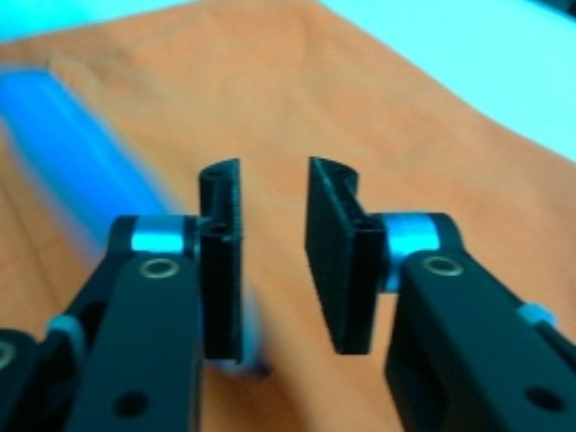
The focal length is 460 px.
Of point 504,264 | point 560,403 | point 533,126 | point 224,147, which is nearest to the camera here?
point 560,403

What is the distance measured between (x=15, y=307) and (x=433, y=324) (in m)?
0.182

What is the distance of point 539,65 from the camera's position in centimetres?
39.7

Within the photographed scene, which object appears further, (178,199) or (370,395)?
(178,199)

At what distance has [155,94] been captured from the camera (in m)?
0.303

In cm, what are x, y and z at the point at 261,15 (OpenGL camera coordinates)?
(-2.4, 17.5, -39.8)

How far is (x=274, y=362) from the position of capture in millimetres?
190

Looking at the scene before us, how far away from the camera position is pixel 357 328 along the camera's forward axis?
0.092m

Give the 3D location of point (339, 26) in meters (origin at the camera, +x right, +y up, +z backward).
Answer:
(0.043, 0.164, -0.399)

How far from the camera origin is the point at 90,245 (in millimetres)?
209

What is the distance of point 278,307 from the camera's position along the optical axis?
0.683ft

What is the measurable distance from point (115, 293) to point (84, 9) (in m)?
0.393

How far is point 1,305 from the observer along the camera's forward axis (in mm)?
182

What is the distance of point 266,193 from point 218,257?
17.1cm

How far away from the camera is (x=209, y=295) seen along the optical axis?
0.087 metres

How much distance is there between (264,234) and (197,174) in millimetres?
57

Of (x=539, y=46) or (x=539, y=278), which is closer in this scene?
(x=539, y=278)

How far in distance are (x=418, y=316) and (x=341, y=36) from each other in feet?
1.161

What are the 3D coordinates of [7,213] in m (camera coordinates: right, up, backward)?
(-0.141, 0.001, -0.214)

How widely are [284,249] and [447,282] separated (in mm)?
159

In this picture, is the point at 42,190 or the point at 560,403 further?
the point at 42,190

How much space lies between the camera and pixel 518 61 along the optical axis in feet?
1.308

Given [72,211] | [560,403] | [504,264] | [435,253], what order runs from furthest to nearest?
1. [504,264]
2. [72,211]
3. [435,253]
4. [560,403]
